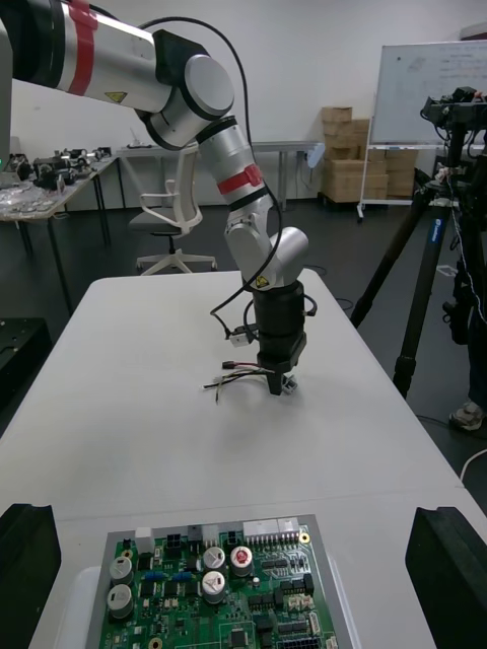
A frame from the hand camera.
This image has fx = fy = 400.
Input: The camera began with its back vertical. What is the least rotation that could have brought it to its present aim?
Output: 29°
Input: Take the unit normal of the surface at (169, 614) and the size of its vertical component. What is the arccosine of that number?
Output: 1°
